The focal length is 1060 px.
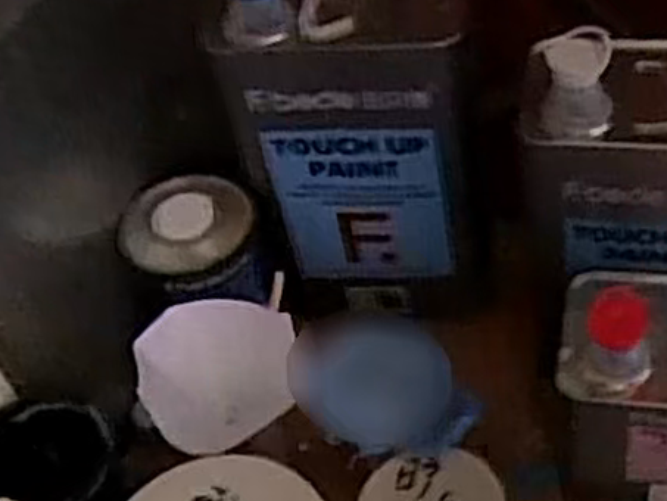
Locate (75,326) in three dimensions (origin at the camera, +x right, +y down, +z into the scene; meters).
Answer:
(-0.197, 0.061, 0.864)

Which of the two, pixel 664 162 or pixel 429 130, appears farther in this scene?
pixel 429 130

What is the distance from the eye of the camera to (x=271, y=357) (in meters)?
0.795

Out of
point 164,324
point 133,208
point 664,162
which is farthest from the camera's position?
point 133,208

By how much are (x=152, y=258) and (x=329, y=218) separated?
14.0 cm

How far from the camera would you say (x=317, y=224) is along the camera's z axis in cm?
87.8

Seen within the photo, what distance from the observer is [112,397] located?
92.3 cm

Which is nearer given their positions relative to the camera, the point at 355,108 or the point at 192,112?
the point at 355,108

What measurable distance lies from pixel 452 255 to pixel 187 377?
0.759 ft

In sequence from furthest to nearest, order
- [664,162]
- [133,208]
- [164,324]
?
[133,208]
[164,324]
[664,162]

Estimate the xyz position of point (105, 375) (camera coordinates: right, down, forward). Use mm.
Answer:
(-185, 104, 905)

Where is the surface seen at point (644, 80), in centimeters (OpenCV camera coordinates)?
(20.8, -11.5, 70.4)

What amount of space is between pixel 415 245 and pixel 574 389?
227 mm

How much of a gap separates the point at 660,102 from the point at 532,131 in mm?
91

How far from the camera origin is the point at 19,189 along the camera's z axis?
847 mm

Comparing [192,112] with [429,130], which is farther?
[192,112]

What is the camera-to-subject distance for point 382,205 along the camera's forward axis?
0.848 meters

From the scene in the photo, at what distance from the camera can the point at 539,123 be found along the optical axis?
683mm

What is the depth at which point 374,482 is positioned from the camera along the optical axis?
0.723 metres

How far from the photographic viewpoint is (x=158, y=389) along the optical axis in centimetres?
80.8

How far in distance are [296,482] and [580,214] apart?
26.1 centimetres

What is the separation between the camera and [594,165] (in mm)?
681

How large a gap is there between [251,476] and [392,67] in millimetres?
298
